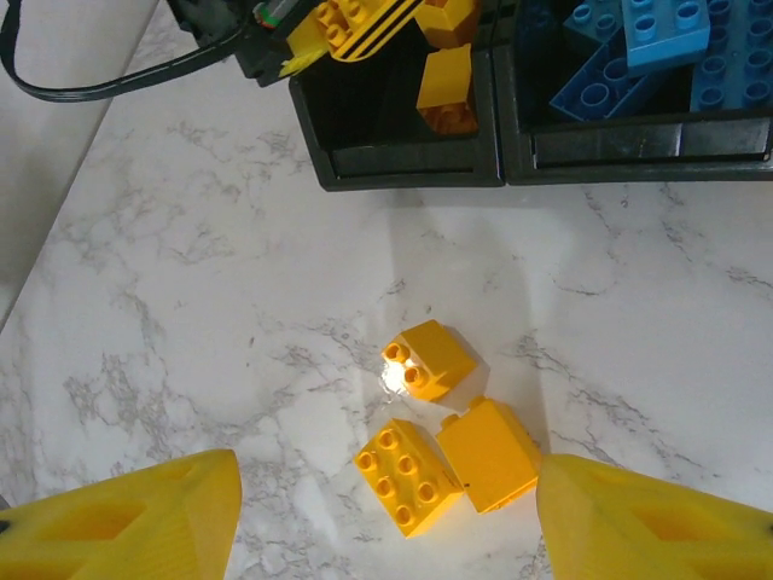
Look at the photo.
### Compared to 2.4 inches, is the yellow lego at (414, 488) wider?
No

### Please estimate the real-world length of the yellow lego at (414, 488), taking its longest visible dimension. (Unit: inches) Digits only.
1.9

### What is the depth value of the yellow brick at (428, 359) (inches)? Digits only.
9.3

